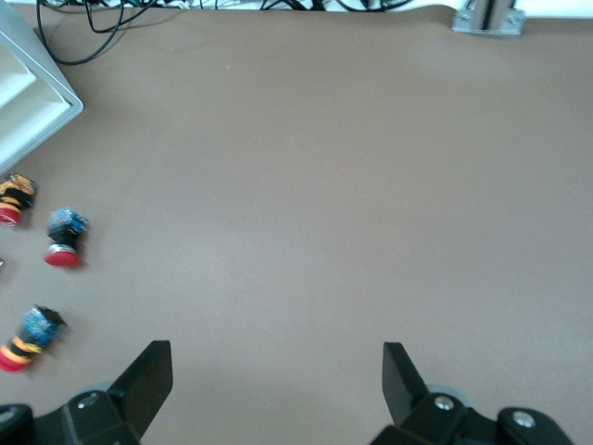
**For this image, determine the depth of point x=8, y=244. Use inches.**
21.4 inches.

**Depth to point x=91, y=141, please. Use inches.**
23.1 inches.

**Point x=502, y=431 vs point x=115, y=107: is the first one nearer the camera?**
Yes.

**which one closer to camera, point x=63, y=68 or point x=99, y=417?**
Point x=99, y=417.

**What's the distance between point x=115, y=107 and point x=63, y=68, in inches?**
7.9 inches.

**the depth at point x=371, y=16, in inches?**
20.9 inches.

